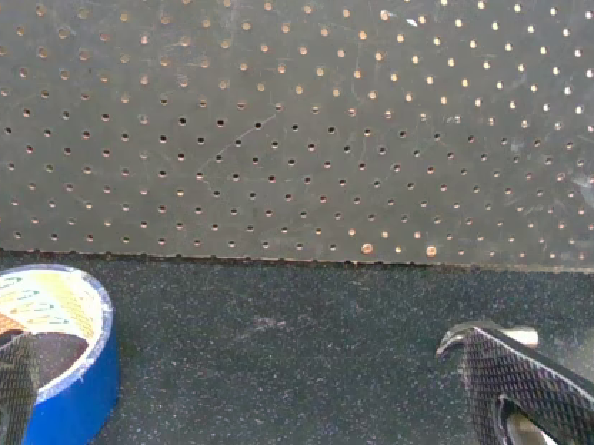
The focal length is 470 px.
What is the remaining forward travel for the fingers to reach the pegboard at <253, 101>? Approximately 23.1 centimetres.
